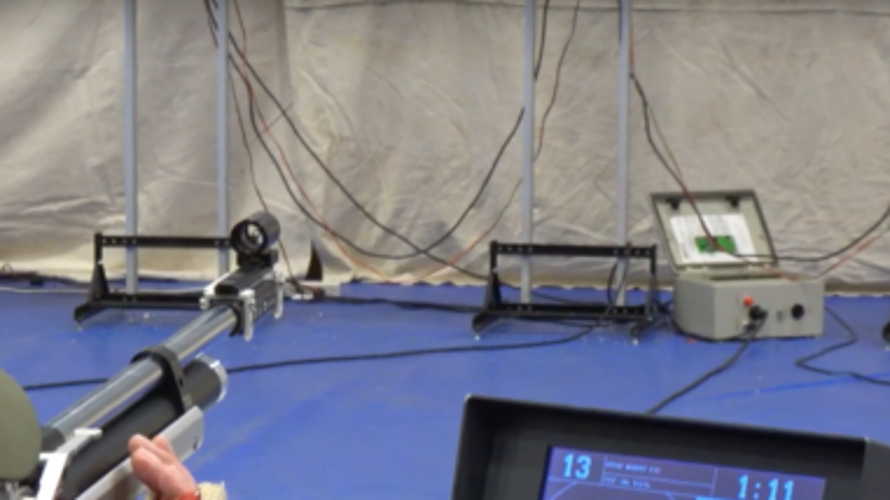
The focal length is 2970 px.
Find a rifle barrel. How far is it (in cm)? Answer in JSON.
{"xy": [141, 375], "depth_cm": 213.1}
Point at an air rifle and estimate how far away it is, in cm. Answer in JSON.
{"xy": [75, 466], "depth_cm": 199.2}
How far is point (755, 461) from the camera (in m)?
1.754
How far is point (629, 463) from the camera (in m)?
1.779
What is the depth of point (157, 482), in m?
2.046
